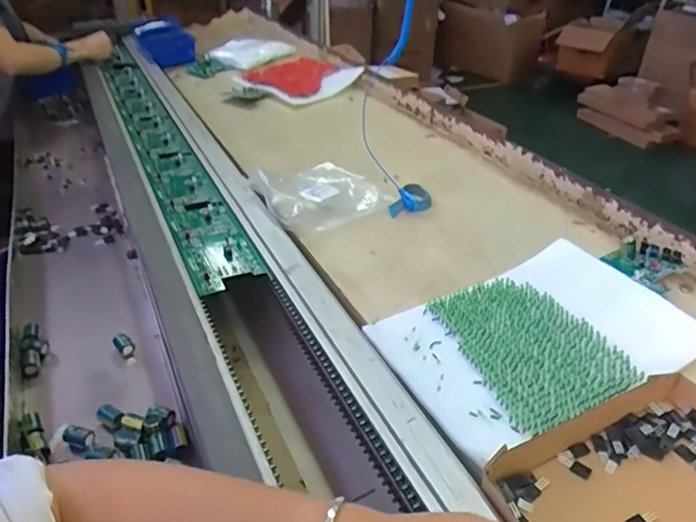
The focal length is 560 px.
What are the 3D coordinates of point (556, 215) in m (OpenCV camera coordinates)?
(0.316, -0.070, 0.846)

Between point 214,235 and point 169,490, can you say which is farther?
point 214,235

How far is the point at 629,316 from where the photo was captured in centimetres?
63.1

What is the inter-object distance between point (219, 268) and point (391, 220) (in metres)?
0.274

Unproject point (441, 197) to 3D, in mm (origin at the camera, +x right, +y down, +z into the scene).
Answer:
(153, -104, 912)

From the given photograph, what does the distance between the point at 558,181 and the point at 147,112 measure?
1.025 metres

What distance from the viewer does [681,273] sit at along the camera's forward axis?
68.7cm

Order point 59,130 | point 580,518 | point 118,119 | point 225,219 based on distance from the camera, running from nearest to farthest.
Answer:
point 580,518, point 225,219, point 118,119, point 59,130

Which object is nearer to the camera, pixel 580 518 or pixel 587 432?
pixel 580 518

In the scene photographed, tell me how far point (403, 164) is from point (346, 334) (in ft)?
1.756

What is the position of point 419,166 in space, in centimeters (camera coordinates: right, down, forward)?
(13.5, -17.8, 105.2)

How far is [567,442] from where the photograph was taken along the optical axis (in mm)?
502

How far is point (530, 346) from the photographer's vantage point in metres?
0.600

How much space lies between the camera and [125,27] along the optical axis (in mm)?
2093

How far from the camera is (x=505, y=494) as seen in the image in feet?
1.503

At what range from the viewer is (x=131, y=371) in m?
0.663

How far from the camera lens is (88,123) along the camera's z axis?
1664mm

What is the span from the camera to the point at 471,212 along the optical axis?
851 mm

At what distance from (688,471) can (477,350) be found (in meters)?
0.213

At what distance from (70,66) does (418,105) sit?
1.028 metres

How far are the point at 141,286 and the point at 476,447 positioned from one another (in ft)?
1.821

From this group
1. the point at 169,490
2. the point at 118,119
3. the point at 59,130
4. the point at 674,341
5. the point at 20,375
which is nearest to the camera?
the point at 169,490

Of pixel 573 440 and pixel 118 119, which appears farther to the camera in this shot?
pixel 118 119
